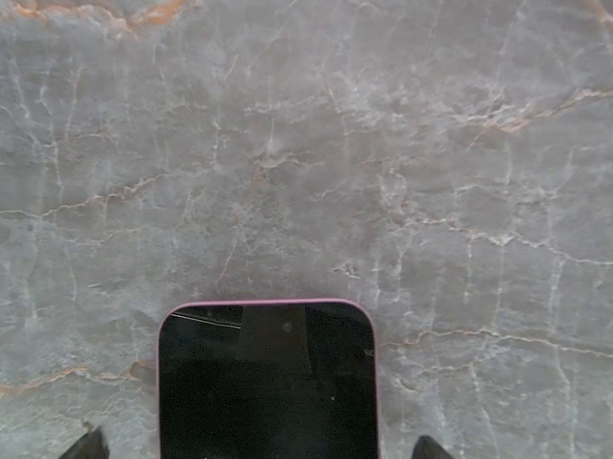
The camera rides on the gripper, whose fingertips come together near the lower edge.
1. distance from fingertips to the phone at (266, 369) in cm? Number only.
2.3
